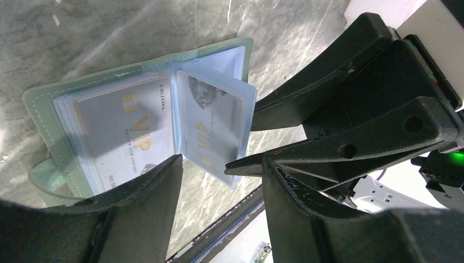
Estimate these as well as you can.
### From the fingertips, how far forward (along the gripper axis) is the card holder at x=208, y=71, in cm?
4.6 cm along the approach axis.

